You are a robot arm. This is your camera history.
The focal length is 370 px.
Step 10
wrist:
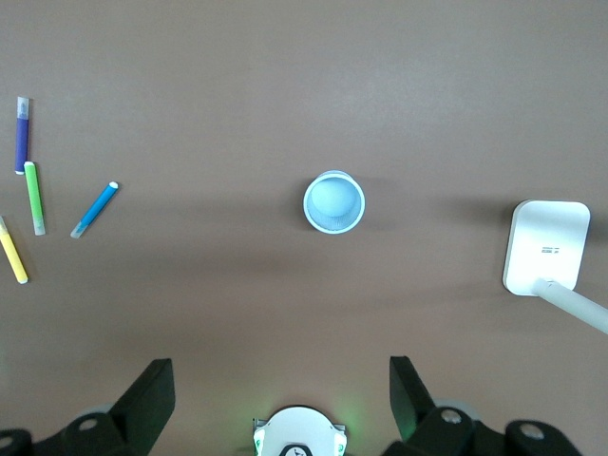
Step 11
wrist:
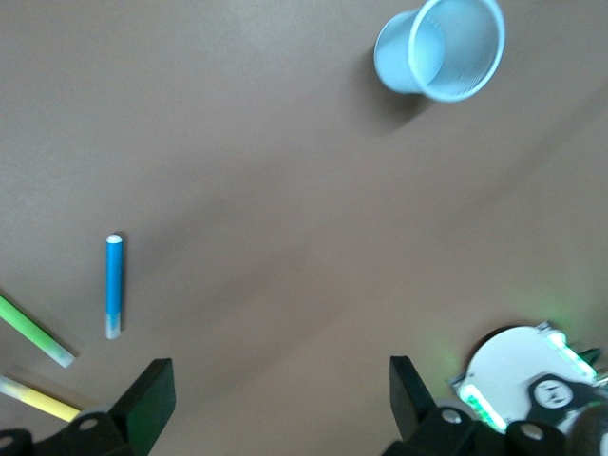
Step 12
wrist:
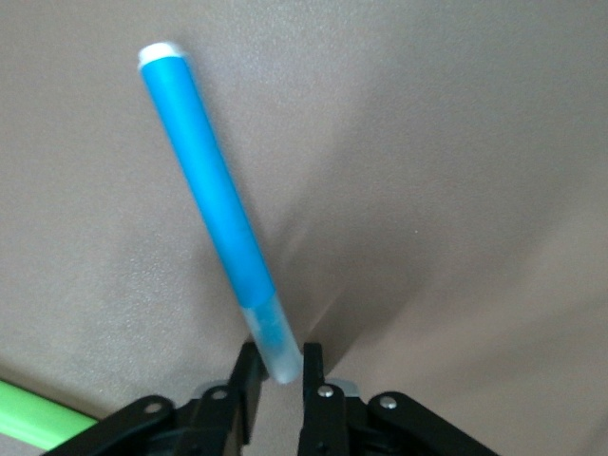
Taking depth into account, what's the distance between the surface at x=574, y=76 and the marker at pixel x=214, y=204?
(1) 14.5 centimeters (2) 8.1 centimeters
1
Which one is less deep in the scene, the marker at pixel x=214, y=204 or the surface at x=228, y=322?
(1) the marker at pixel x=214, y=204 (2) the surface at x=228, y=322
1
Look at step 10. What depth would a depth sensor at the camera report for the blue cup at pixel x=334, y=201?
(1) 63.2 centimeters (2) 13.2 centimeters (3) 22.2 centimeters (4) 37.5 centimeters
1
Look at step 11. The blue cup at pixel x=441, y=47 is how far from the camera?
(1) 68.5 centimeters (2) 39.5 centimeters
2
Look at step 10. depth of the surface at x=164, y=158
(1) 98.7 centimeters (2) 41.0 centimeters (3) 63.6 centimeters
3
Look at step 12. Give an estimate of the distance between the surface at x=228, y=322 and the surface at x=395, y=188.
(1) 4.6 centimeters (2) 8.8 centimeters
2
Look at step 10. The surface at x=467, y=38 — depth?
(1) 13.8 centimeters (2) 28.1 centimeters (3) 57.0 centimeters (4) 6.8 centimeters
3
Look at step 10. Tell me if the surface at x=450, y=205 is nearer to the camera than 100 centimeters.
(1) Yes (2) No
1
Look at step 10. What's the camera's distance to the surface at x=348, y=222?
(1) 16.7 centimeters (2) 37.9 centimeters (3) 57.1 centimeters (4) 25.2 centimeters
3
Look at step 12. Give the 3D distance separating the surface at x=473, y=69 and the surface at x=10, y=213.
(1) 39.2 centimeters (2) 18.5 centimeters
2
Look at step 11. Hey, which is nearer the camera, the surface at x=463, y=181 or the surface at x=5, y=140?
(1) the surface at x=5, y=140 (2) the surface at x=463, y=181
1
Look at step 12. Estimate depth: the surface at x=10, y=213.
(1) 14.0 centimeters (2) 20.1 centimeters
1
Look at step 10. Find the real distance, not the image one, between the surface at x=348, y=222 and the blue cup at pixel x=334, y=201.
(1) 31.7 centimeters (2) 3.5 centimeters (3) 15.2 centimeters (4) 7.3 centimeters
4
